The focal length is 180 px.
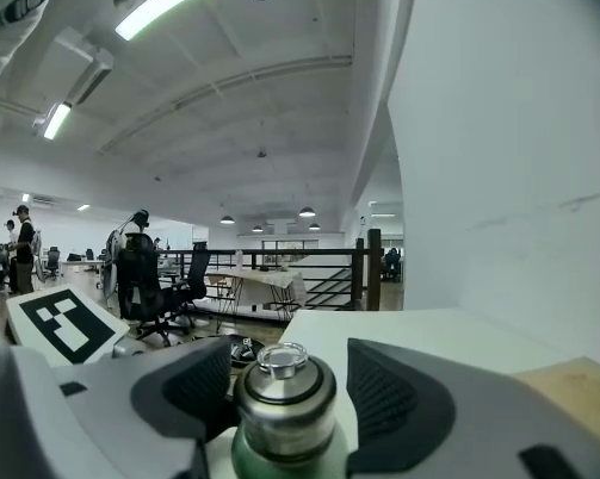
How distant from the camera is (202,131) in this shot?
337.4cm

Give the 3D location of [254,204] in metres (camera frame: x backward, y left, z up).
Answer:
(-5.310, 1.363, 1.078)

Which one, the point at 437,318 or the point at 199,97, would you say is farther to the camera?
the point at 199,97

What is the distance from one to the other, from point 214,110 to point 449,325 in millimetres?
4174

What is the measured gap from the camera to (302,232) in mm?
5428

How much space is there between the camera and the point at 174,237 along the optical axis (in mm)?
4833

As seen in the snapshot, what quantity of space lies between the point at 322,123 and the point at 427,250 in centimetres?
361.6

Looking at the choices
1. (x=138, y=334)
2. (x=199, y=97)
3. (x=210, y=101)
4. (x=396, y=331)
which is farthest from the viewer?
(x=210, y=101)

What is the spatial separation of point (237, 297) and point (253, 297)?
279 millimetres

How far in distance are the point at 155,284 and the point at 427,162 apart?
229.0 centimetres

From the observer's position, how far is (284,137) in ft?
12.772

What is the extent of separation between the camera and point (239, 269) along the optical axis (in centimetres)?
222.4

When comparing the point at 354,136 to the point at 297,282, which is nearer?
the point at 297,282

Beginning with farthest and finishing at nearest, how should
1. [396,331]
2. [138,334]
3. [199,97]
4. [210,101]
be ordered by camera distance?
[210,101] → [199,97] → [138,334] → [396,331]

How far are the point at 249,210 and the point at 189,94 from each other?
351.7 centimetres

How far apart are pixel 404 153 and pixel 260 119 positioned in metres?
3.267

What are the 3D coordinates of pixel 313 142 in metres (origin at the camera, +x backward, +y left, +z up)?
(-4.081, -0.333, 2.340)

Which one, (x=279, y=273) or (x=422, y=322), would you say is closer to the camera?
(x=422, y=322)

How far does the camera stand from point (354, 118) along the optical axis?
244.7cm

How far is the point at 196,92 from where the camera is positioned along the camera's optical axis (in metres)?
2.108

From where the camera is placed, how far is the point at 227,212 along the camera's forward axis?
5414 millimetres

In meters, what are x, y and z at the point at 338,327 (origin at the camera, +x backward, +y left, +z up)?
(-0.462, -0.108, -0.241)

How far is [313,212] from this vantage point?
17.150 feet
